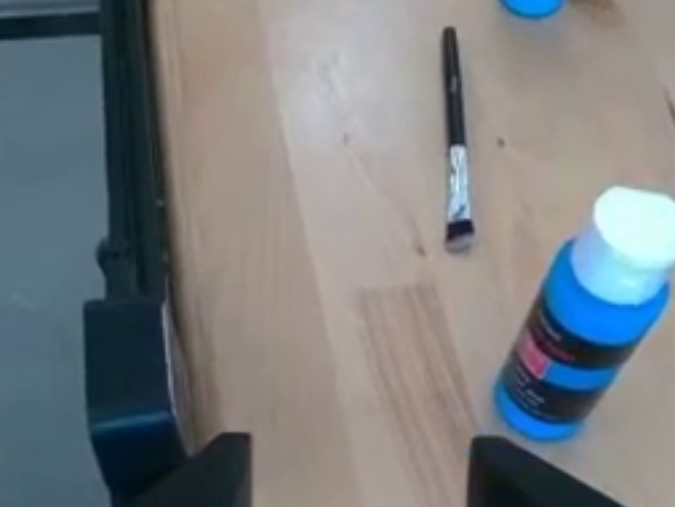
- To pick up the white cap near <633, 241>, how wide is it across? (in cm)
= 2.4
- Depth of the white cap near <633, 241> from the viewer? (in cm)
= 22.9
